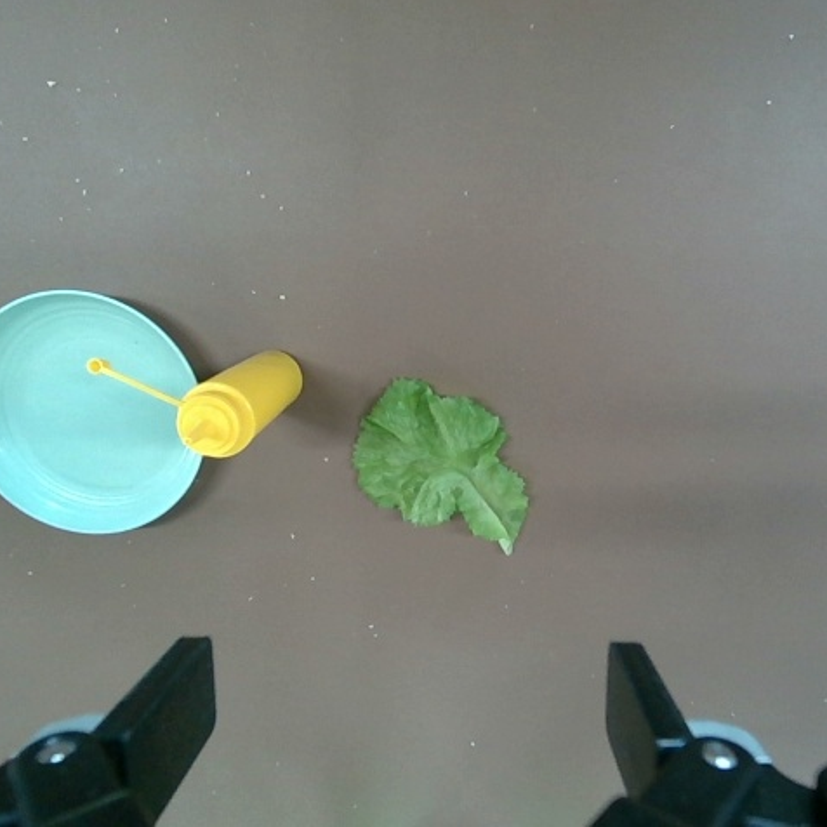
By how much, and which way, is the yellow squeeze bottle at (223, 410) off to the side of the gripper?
That's 12.8 cm left.

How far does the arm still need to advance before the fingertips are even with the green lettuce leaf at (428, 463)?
Around 38.6 cm forward.

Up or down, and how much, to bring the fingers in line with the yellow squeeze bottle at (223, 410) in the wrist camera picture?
The yellow squeeze bottle at (223, 410) is 3.4 cm up.

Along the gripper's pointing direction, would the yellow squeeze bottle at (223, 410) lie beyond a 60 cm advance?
No.

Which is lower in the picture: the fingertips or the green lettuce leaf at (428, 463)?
In the picture, the fingertips appear lower than the green lettuce leaf at (428, 463).

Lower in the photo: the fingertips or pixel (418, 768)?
In the photo, pixel (418, 768) appears lower than the fingertips.

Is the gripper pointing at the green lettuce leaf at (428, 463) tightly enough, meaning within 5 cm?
Yes.

